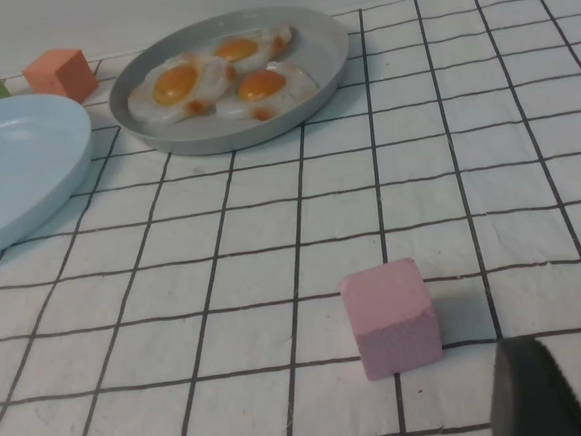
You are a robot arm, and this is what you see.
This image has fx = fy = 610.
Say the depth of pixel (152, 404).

0.284m

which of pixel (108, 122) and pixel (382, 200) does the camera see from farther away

pixel (108, 122)

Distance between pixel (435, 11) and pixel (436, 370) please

0.343m

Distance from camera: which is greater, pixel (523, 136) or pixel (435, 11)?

pixel (435, 11)

